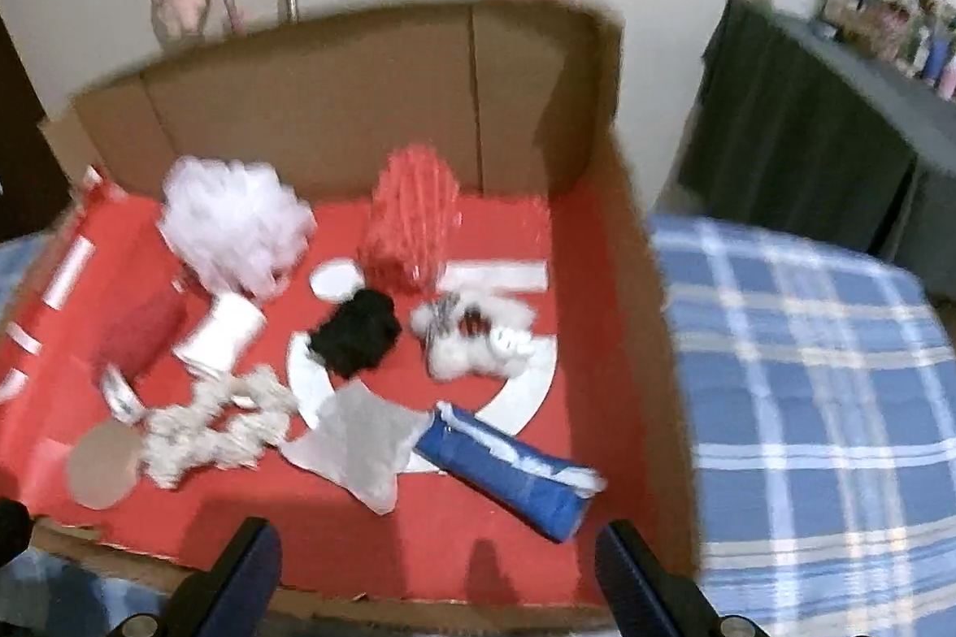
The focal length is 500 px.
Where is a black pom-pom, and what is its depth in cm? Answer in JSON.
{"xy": [359, 331], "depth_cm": 23.4}
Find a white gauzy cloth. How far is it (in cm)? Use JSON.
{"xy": [364, 438], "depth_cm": 22.5}
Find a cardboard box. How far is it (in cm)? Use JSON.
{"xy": [509, 90], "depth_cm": 24.8}
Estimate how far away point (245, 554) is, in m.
0.094
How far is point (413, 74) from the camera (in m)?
0.244
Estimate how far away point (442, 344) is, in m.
0.240
